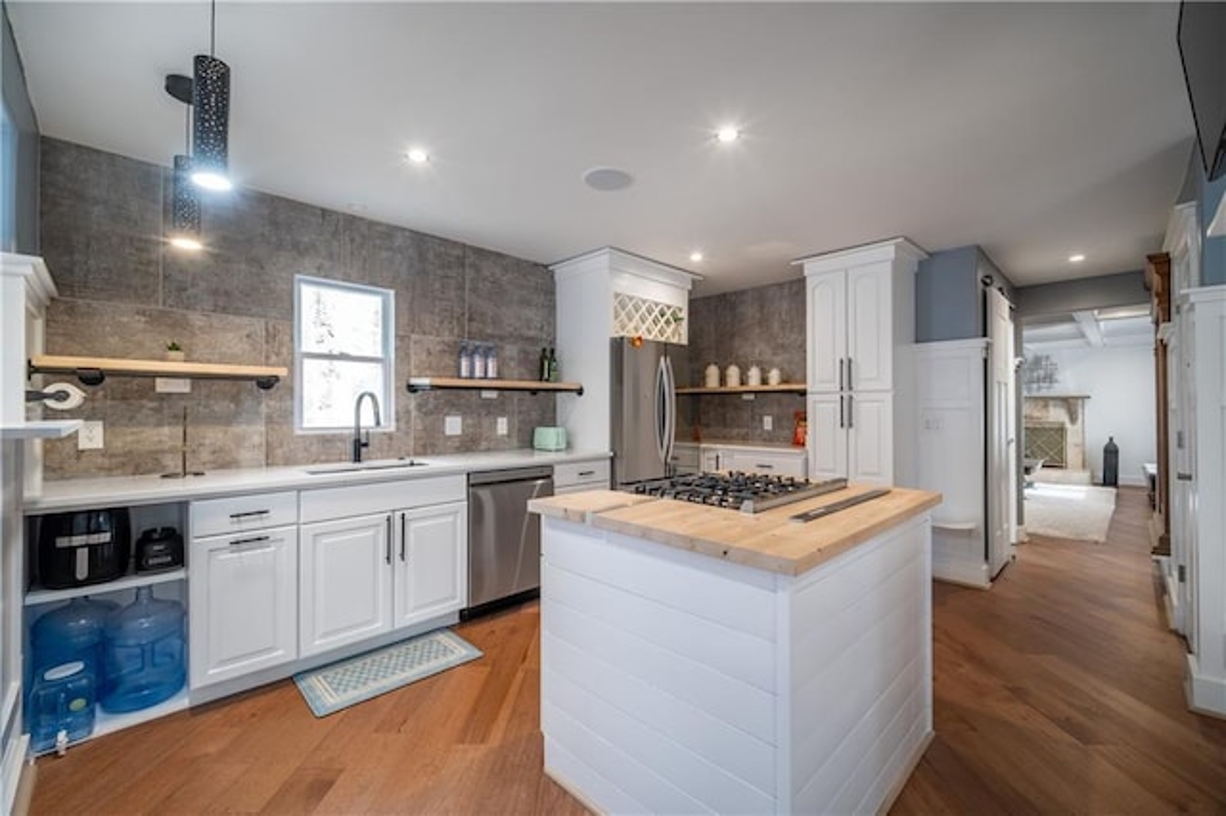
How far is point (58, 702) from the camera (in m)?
2.01
